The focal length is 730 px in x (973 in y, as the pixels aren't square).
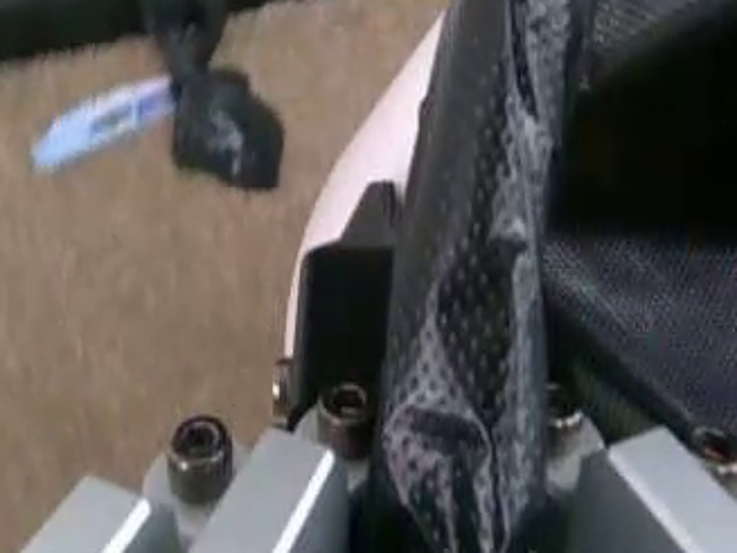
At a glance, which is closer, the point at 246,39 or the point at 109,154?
the point at 109,154

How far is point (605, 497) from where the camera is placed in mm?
86

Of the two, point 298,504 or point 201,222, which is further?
point 201,222

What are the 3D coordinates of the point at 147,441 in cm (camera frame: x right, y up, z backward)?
(-13.3, -7.4, -43.9)

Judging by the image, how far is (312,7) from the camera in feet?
1.97

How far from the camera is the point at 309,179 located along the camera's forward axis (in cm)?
53.9

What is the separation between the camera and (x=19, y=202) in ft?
1.53

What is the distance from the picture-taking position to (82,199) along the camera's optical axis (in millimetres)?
482

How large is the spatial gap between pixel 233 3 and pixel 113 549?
1.719 feet

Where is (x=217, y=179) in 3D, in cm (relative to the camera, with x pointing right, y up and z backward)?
(-10.8, 5.2, -51.8)

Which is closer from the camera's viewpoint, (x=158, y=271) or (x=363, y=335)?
(x=363, y=335)

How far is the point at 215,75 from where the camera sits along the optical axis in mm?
541

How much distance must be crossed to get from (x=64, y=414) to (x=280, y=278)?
15.4cm

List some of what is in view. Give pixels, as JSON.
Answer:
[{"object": "white trash bin", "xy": [377, 134]}]

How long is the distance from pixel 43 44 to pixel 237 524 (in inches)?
19.50

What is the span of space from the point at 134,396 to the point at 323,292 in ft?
1.17

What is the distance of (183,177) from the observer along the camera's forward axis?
51.1 centimetres

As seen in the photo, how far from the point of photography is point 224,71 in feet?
1.79
